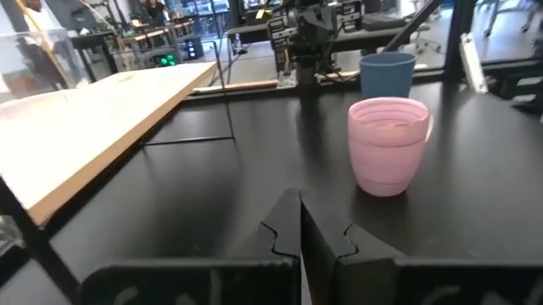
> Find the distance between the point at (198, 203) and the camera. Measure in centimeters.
Approximately 37.4 centimeters
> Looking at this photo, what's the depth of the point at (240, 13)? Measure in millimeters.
Approximately 1176 millimeters
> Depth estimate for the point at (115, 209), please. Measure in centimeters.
Approximately 38.5 centimeters
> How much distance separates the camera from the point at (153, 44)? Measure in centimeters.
Approximately 477.6 centimeters
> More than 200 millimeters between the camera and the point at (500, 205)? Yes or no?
Yes
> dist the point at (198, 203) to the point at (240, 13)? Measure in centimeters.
Approximately 104.9 centimeters
